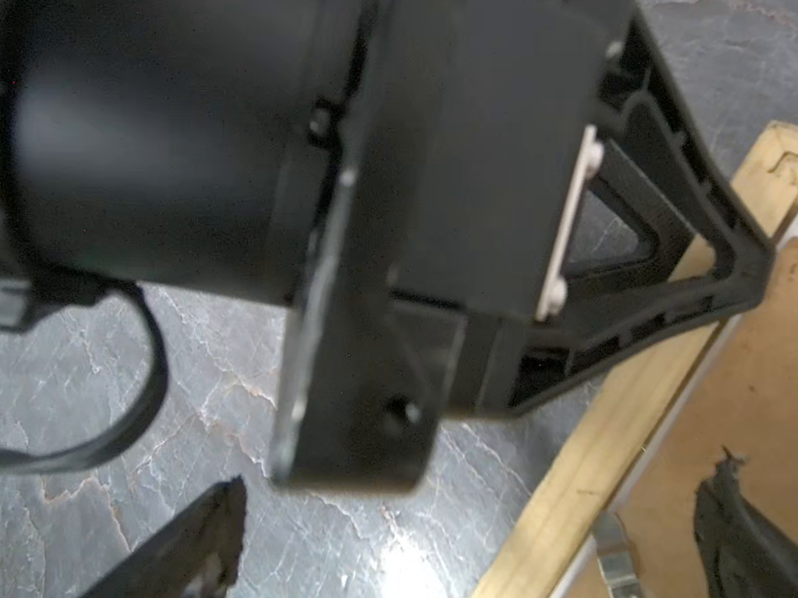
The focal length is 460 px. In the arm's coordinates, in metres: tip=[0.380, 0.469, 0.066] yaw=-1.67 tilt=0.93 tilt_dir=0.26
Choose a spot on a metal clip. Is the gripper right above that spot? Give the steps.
Metal clip: at (611, 535)
Spot straight below the gripper: (528, 490)
Offset right in the picture ≈ 0.024 m
Offset up in the picture ≈ -0.008 m
Picture right, in the arm's axes = (cos(yaw), sin(yaw)) = (cos(-1.67), sin(-1.67)) = (-0.099, -0.995)
Picture up, in the arm's axes = (-sin(yaw), cos(yaw)) = (0.995, -0.099)
Move = offset right × picture right + offset up × picture up = 0.024 × (-0.099, -0.995) + (-0.008) × (0.995, -0.099) = (-0.010, -0.023) m
Goal = tip + move = (0.380, 0.469) + (-0.010, -0.023) = (0.370, 0.446) m
Length of the move = √((-0.010)² + (-0.023)²) = 0.025 m
Lined up (within 0.02 m)? 0.025 ≥ 0.02, so no
